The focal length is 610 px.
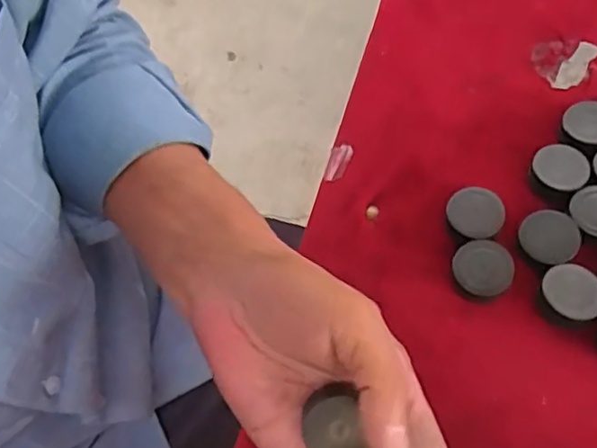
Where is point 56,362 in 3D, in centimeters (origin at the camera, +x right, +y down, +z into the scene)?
(-14.0, 8.1, 36.2)

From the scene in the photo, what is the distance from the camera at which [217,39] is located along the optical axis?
145.3cm

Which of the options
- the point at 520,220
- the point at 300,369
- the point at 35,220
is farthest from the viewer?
the point at 520,220

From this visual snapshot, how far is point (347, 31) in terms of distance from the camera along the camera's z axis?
128.7 cm

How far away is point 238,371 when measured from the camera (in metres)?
0.28

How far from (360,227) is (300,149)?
3.077ft

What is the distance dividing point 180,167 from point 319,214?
3.64 inches

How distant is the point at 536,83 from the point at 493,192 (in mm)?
105

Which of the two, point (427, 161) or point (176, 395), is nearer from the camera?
point (427, 161)

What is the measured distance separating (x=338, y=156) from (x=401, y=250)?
79 mm

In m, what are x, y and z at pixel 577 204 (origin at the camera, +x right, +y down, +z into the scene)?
(0.160, -0.011, 0.344)

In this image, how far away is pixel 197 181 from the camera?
1.049ft

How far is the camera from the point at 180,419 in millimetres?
486

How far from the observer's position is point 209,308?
0.28 meters

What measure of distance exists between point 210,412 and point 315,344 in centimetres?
26.8

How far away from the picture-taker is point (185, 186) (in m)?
0.32

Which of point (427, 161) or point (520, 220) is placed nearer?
point (520, 220)

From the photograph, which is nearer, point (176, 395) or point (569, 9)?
point (569, 9)

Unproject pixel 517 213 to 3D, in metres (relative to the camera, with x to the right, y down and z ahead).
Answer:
(0.126, -0.006, 0.345)

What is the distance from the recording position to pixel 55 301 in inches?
13.92

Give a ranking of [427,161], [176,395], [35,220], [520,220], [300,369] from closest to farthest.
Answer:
[300,369], [35,220], [520,220], [427,161], [176,395]

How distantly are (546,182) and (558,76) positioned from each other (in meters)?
0.10

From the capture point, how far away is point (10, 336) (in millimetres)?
327
